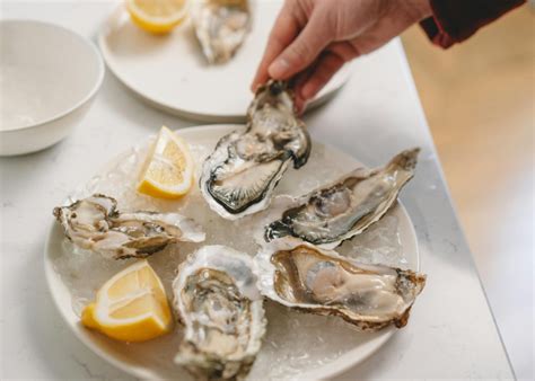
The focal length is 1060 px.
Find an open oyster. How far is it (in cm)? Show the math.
Position in the image: (336, 285)
Opposite edges: (257, 265), (411, 303)
Span in pixels = sqrt((411 - 257)^2 + (303 - 265)^2) = 159 px
Actual span: about 10.3 cm
Distance from the camera = focal length * actual span / span in pixels = 1060 * 10.3 / 159 = 68.7 cm
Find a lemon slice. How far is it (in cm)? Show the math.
Position in the image: (130, 306)
Opposite edges: (84, 325), (164, 292)
Span in pixels = sqrt((164 - 84)^2 + (325 - 292)^2) = 87 px
Actual span: about 5.4 cm
Distance from the camera = focal length * actual span / span in pixels = 1060 * 5.4 / 87 = 65.8 cm
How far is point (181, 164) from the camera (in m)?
0.760
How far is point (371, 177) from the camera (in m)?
0.762
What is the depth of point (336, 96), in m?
0.895
